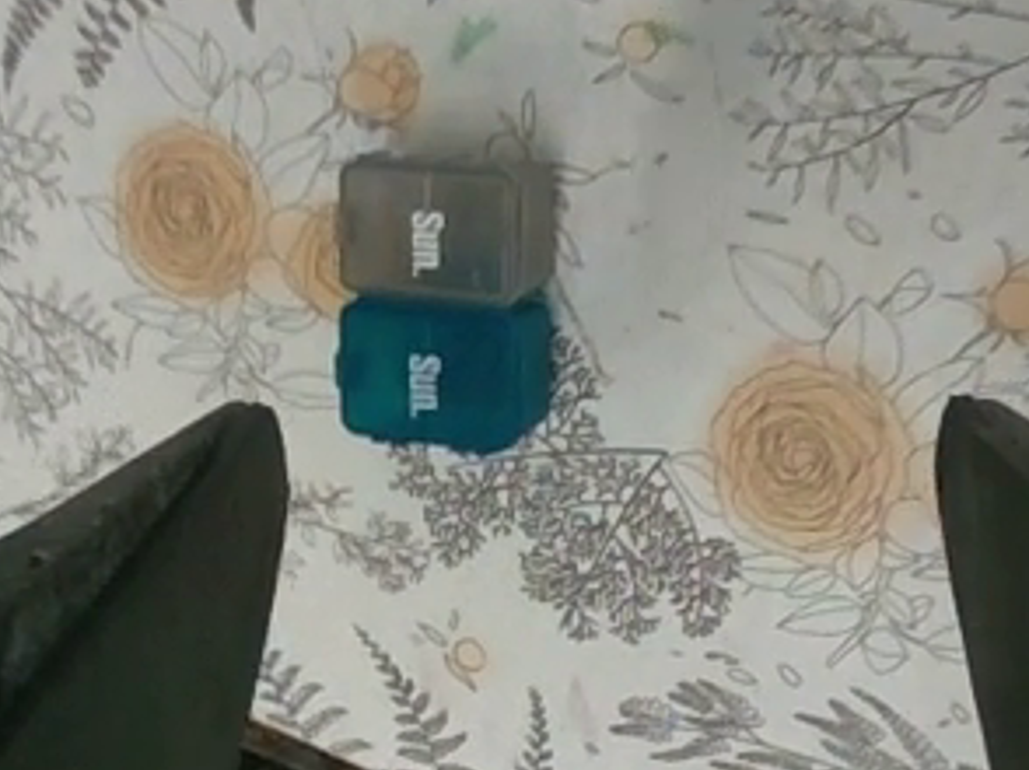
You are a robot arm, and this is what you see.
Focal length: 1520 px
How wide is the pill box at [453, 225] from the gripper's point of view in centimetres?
2.7 centimeters.
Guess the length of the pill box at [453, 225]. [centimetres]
4.2 centimeters.
